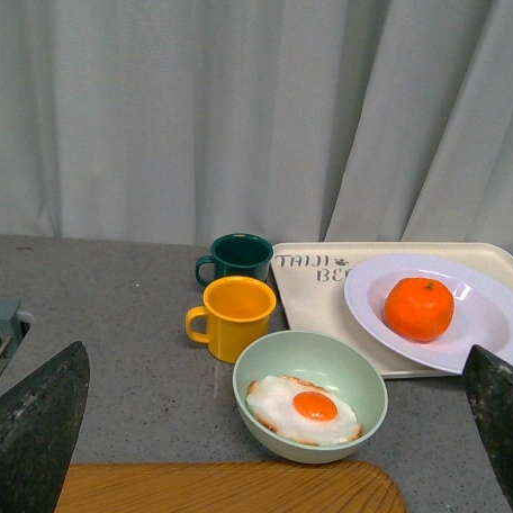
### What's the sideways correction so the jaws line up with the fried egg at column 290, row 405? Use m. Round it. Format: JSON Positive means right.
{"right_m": 0.05}

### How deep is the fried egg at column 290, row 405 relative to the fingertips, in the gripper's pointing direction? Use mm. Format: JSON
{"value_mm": 222}

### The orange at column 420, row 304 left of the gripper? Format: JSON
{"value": false}

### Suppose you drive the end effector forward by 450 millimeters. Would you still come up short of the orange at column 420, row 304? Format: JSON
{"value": false}

